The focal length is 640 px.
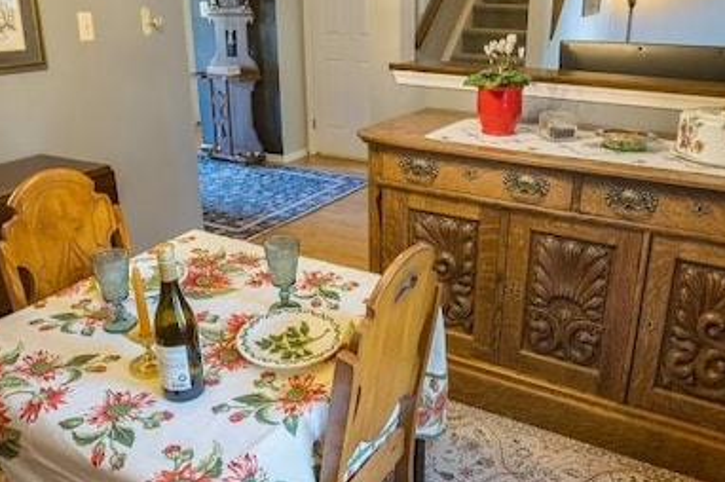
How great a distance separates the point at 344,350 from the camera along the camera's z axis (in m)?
1.04

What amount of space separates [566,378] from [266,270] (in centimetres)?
105

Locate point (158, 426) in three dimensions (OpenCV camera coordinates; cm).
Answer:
(-33, 30, 107)

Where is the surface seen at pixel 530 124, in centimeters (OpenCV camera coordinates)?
(59, -41, 221)

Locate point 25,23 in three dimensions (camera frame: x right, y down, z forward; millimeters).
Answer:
(-1338, -866, 2557)

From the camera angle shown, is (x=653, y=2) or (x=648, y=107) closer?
(x=648, y=107)

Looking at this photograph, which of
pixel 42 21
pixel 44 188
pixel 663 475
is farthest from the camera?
pixel 42 21

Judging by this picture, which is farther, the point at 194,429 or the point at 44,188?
the point at 44,188

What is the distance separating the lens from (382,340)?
1.09 metres

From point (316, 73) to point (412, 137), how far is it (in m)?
3.41

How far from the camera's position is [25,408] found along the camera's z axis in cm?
113

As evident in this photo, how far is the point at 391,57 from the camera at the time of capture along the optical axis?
2568mm

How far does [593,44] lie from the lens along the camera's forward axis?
2.44m

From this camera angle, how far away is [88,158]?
2911mm

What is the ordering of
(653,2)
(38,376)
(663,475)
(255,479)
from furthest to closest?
(653,2), (663,475), (38,376), (255,479)

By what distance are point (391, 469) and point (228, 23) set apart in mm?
4356

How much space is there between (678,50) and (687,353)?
1.23 m

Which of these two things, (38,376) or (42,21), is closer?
(38,376)

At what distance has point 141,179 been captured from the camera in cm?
317

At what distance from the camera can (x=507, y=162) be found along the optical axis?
189cm

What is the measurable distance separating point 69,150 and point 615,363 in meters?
2.37

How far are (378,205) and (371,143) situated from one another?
0.23 metres

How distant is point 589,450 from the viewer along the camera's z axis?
2.02 m
